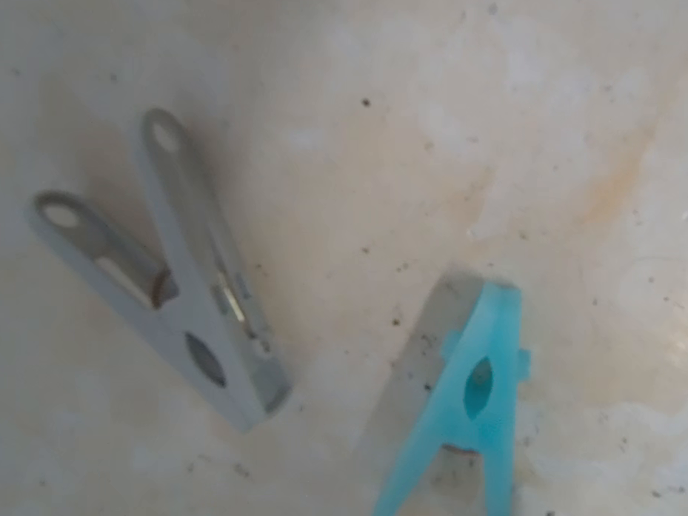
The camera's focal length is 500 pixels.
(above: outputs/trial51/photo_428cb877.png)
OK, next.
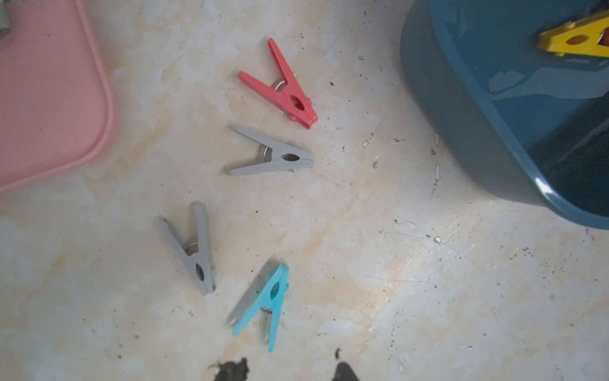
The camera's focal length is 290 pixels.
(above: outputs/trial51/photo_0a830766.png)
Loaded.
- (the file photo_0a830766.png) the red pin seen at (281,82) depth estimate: 18.8cm
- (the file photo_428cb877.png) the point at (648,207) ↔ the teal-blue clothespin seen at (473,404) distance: 4.5cm
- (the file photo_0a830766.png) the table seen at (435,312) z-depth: 20.6cm
